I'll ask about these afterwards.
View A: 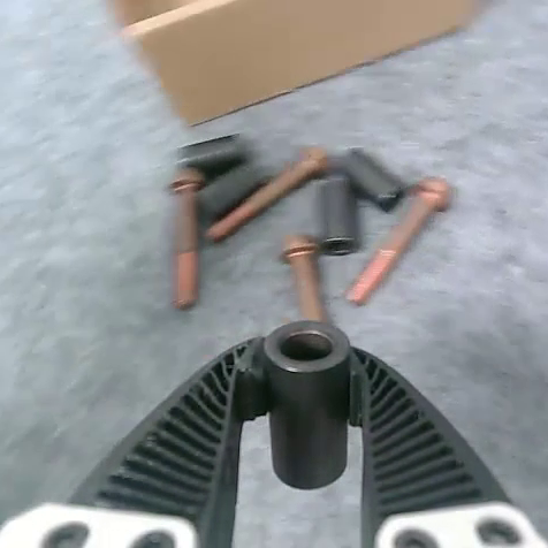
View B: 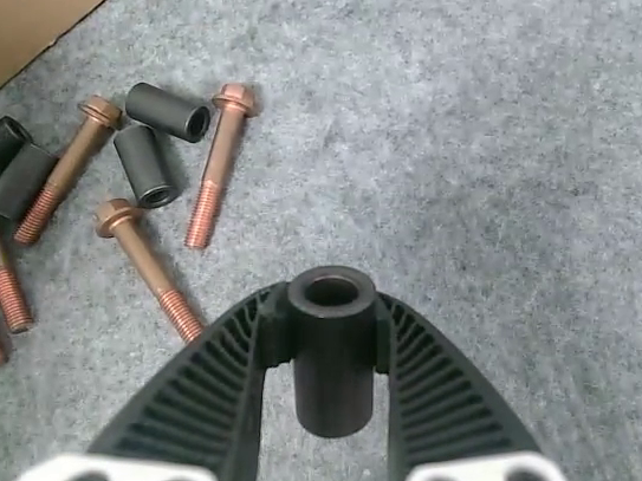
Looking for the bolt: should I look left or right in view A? Right
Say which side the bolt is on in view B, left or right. Left
